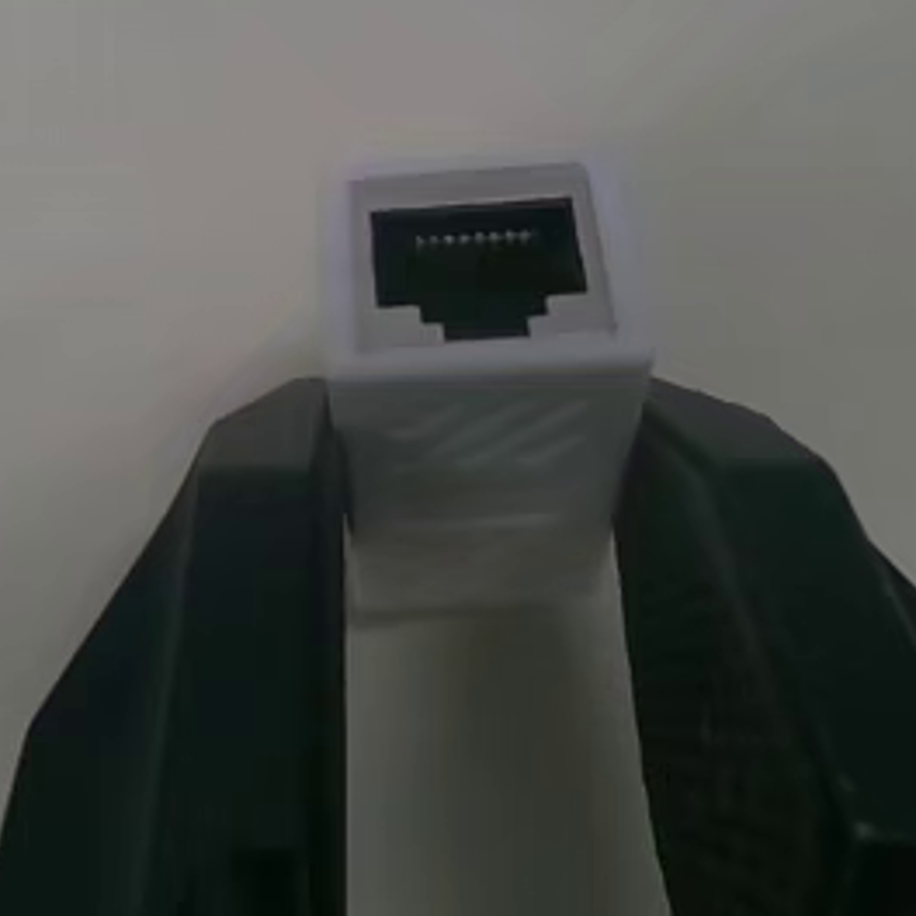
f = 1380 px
How about the white coupler, does it exceed 0.04 m across?
no
